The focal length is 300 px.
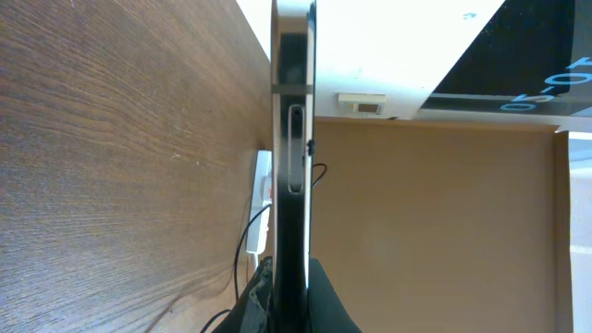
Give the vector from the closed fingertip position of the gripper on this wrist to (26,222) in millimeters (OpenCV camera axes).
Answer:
(-161, 0, 84)

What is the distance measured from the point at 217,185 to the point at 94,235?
0.699 ft

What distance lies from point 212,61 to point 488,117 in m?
0.962

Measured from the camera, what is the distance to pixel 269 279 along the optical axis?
75 mm

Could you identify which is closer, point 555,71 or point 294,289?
point 294,289

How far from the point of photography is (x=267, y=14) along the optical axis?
0.473 m

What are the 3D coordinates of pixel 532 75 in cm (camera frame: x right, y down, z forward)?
(57.5, -22.4, 72.4)

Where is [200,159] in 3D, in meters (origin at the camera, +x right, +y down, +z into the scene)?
(-0.122, -0.010, 0.381)

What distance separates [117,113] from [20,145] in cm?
7.7

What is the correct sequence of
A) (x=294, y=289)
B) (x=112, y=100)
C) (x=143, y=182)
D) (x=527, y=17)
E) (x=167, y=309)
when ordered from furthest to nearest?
(x=527, y=17)
(x=167, y=309)
(x=143, y=182)
(x=112, y=100)
(x=294, y=289)

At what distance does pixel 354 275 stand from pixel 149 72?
33.57 inches

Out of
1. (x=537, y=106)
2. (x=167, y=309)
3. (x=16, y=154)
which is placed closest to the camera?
(x=16, y=154)

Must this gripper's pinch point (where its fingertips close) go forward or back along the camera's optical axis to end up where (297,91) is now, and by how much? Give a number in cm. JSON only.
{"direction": "back", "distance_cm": 2.8}

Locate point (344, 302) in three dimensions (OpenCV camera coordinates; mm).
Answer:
(150, 419, 931)

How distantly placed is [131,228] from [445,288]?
0.927 m

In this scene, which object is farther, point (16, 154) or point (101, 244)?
point (101, 244)

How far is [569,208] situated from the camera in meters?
0.879

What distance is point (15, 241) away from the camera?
0.174 m

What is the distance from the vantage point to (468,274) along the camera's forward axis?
0.903 m

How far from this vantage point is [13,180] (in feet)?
0.558

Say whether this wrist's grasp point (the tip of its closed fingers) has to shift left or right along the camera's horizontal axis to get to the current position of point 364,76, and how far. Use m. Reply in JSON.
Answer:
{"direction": "right", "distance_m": 0.156}

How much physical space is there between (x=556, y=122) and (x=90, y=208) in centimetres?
127.5

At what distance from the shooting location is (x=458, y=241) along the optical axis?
36.33 inches

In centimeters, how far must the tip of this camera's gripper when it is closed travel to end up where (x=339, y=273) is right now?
91.3

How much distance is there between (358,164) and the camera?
3.288 ft

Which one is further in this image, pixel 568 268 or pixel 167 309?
pixel 568 268

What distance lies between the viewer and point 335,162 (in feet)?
3.321
